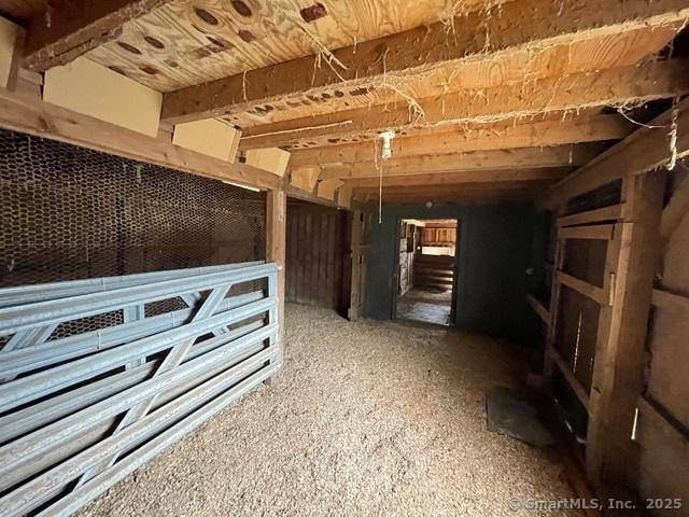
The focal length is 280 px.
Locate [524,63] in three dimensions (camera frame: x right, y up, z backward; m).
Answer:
(0.63, 0.68, -0.96)

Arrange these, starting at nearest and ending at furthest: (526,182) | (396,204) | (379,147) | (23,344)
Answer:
(23,344), (379,147), (526,182), (396,204)

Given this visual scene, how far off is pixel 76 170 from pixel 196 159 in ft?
1.78

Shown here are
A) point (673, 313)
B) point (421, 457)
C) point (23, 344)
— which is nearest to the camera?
point (23, 344)

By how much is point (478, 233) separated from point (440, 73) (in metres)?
3.16

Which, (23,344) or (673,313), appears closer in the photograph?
(23,344)

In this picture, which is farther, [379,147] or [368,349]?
[368,349]

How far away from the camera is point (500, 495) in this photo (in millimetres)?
1355

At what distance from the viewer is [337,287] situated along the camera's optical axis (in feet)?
15.2

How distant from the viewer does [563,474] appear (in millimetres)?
1498

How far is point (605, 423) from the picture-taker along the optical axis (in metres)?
1.44

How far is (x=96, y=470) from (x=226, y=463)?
0.56 m

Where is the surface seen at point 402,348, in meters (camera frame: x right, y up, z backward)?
(0.66, -1.03, -3.19)

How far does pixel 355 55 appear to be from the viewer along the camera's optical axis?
88cm

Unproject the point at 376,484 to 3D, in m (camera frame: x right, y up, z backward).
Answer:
(0.16, -1.14, -1.40)

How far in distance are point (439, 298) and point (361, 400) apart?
4453 mm

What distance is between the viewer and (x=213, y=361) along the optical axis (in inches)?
69.1

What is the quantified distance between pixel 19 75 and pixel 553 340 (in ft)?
11.5

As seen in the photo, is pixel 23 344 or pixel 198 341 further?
pixel 198 341

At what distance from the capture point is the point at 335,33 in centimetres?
84

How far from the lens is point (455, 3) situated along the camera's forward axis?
27.9 inches

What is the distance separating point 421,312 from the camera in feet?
16.3

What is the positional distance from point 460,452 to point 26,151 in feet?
8.17
